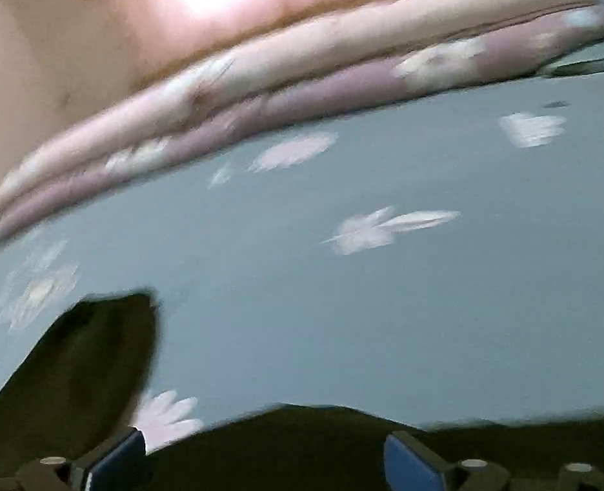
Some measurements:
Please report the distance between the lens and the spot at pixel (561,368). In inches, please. 9 inches
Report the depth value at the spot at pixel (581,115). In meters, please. 0.55 meters
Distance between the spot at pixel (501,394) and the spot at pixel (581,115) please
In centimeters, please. 49 centimeters
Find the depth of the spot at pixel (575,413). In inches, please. 8 inches
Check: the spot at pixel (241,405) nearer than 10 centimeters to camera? no
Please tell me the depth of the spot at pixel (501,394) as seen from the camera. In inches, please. 9 inches
